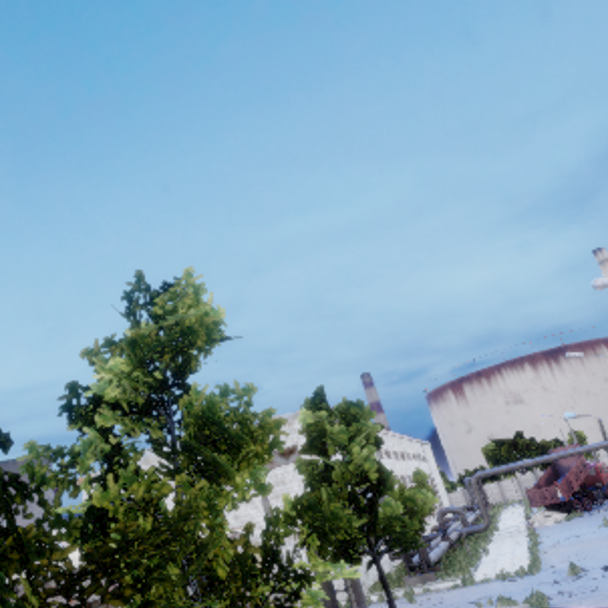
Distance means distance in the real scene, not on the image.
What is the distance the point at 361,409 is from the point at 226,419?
46.0ft

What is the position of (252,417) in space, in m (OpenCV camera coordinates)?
(-1.01, 2.04, 11.64)

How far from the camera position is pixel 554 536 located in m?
50.0

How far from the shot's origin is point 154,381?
36.4 ft

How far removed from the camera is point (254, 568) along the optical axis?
974cm

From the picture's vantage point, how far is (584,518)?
58639 millimetres

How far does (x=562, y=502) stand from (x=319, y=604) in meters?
57.3

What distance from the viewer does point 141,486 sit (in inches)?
356

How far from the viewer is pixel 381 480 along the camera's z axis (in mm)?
23375

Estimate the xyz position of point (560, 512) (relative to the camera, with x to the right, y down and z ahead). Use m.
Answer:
(22.74, 19.07, 64.99)

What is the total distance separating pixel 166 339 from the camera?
10600mm

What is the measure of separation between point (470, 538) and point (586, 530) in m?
13.7

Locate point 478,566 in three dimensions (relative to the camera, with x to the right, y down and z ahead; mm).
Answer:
(10058, 15916, 42213)

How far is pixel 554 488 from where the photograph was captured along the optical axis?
2457 inches

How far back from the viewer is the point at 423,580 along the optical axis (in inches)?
1545

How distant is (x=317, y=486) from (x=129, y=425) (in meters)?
14.7
